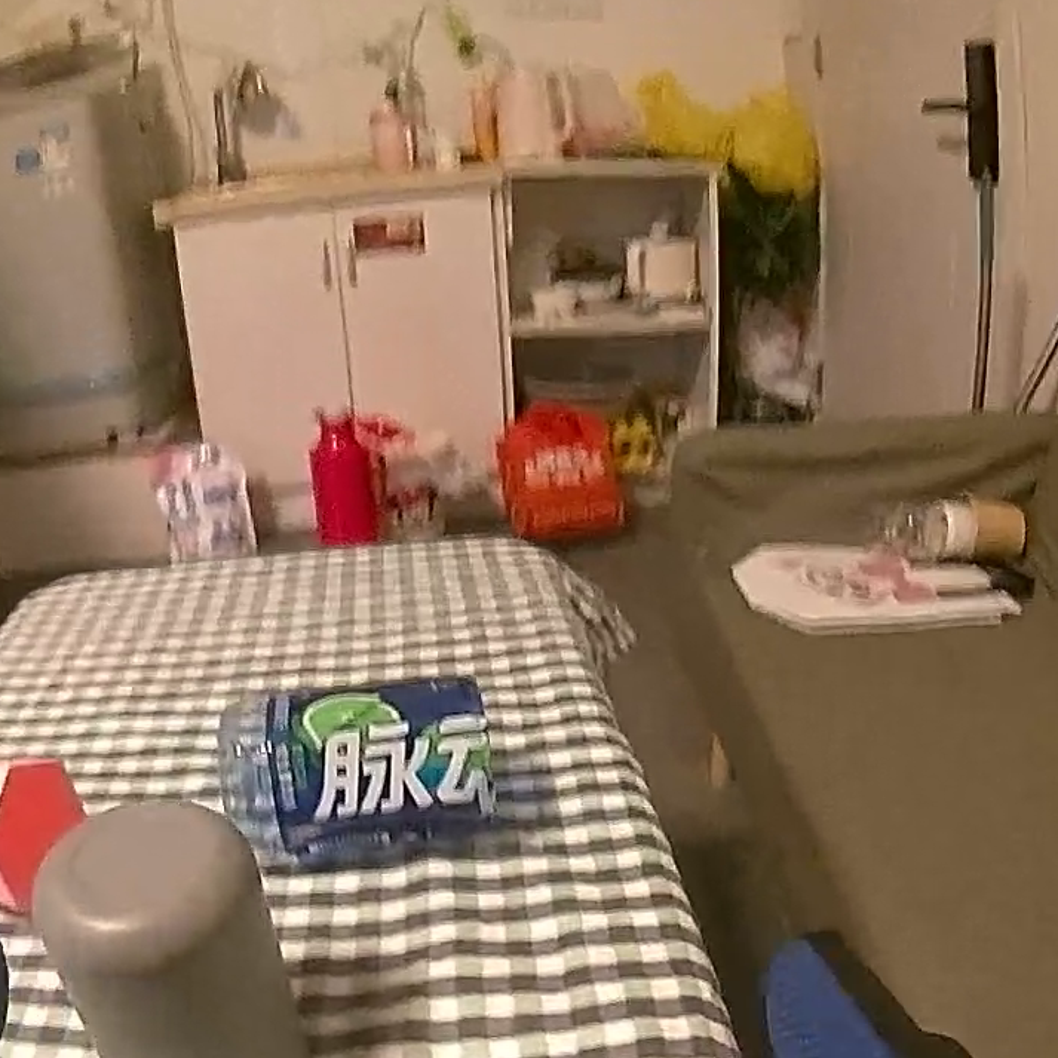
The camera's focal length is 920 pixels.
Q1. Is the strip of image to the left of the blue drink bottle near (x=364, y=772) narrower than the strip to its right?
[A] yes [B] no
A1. [A] yes

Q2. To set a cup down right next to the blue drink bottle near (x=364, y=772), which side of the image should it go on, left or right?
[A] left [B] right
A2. [A] left

